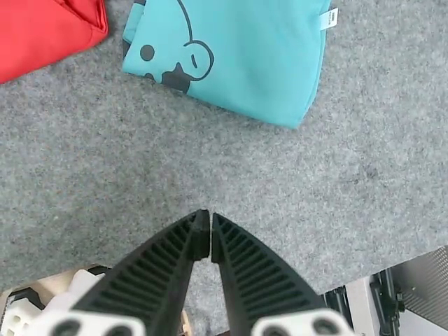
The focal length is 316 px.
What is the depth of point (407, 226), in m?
0.323
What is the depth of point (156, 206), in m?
0.255
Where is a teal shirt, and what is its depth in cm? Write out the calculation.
Pixel: (238, 49)
Edge pixels: (129, 12), (321, 67)
Apparent size = √((321 − 129)² + (67 − 12)²) = 200 px
Physical size ≈ 15.2 cm
Depth = focal length × physical size ÷ apparent size = 316 × 15.2 ÷ 200 = 24.0 cm
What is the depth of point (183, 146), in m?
0.258
